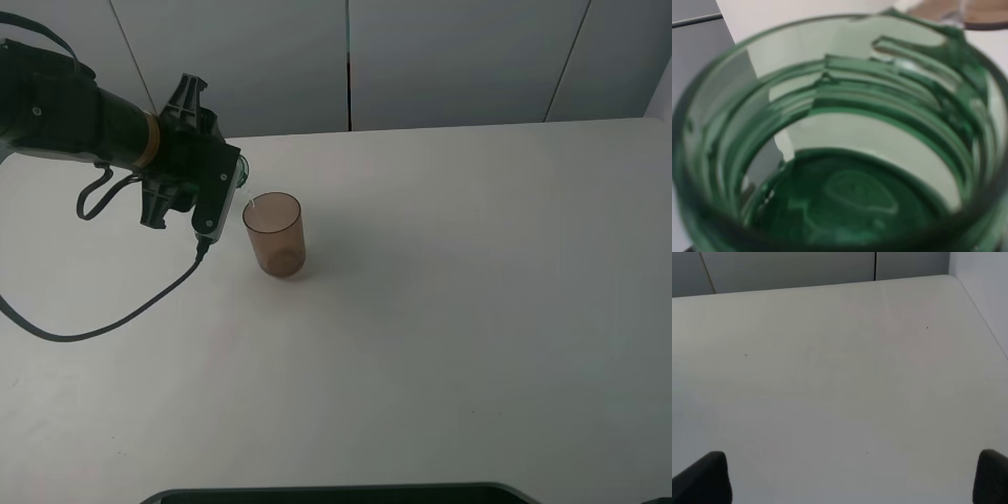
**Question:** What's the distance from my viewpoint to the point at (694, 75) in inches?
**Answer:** 17.3

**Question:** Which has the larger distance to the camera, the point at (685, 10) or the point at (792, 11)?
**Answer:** point at (685, 10)

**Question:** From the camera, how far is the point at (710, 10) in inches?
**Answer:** 18.1

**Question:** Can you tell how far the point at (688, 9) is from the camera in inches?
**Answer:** 17.4

